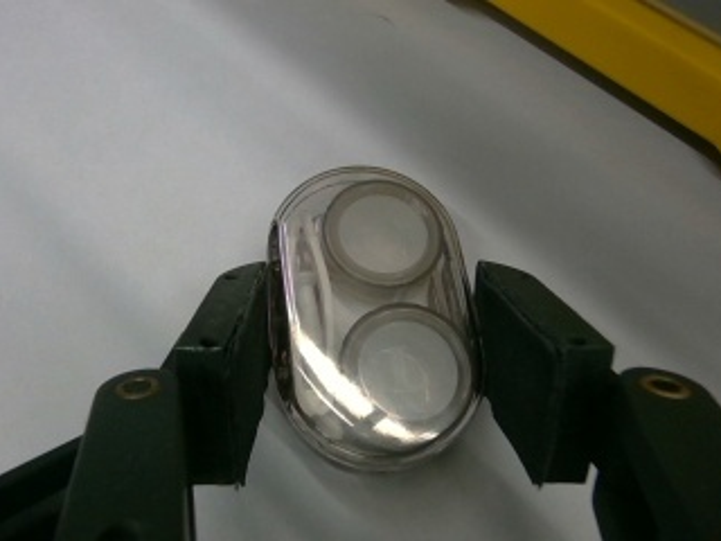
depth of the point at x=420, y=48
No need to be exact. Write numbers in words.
One hundred forty-eight millimetres.
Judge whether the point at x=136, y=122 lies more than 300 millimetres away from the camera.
No.
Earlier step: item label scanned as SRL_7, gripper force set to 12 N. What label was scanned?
SRL_7
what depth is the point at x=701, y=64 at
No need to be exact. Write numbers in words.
One hundred twenty-two millimetres.
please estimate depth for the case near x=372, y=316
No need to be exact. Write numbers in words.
Ninety-five millimetres.
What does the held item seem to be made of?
It seems to be made of clear plastic.
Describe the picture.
Two dark gripper jaws hold a clear oval case with two round parts inside, over a whitish surface with a yellow-edged object in the top right corner.
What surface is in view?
It is a plain, whitish surface.
